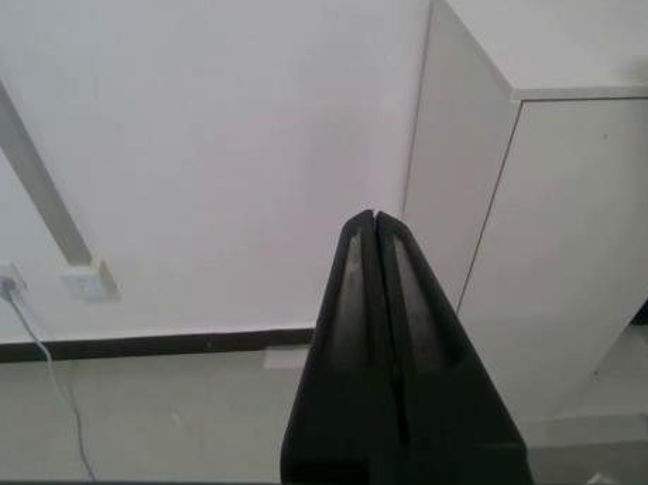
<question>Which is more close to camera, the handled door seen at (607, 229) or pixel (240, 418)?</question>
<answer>The handled door seen at (607, 229).</answer>
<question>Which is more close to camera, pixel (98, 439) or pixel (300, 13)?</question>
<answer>Pixel (300, 13).</answer>
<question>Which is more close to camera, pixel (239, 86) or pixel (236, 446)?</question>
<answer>Pixel (239, 86).</answer>
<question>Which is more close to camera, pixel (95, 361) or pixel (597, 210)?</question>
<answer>Pixel (597, 210).</answer>
